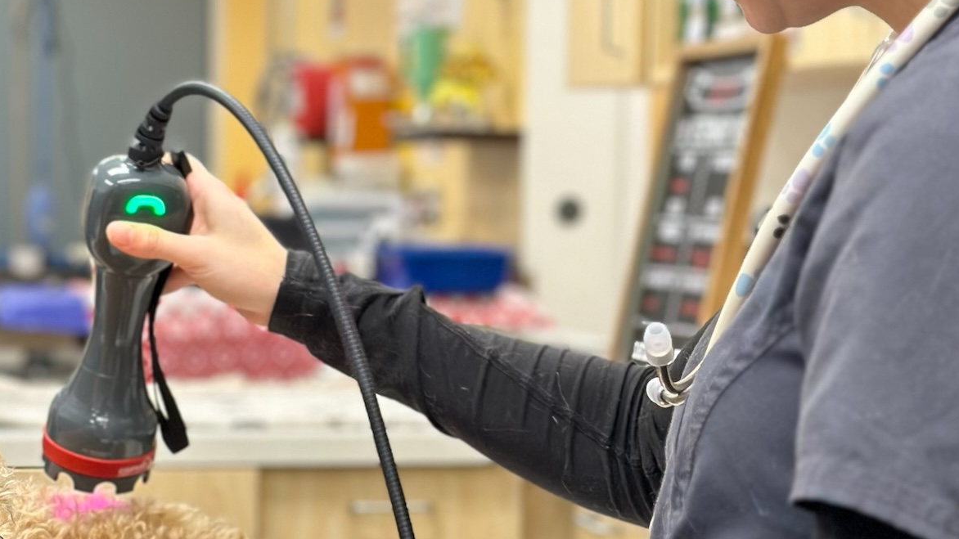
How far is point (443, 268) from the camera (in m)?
3.877
